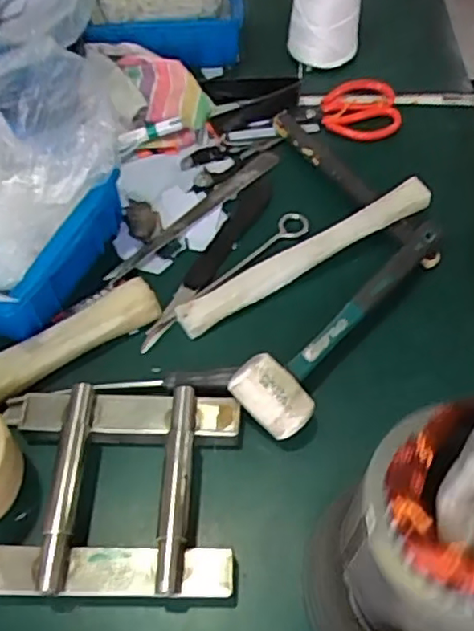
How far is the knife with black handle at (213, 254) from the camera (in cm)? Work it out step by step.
Endpoints: (262, 177), (146, 353)
Real size ≈ 22.6 cm
Size in the image = √((262 − 146)² + (353 − 177)²) = 211 px
Focal length ≈ 620 px
Distance = focal length × real size ÷ size in the image = 620 × 22.6 ÷ 211 = 66.4 cm
